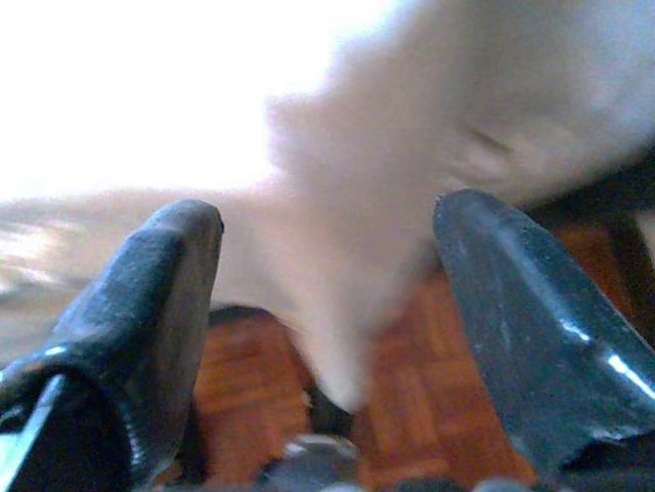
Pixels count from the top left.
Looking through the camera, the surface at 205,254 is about 3 inches away.
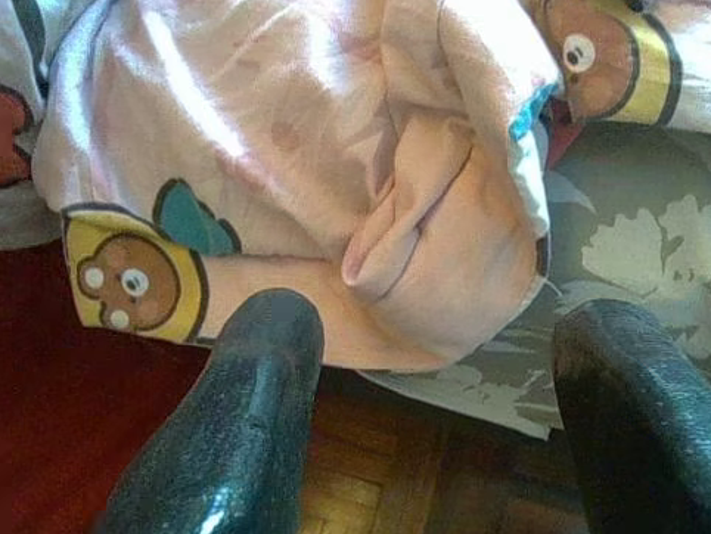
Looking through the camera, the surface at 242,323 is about 3 inches away.
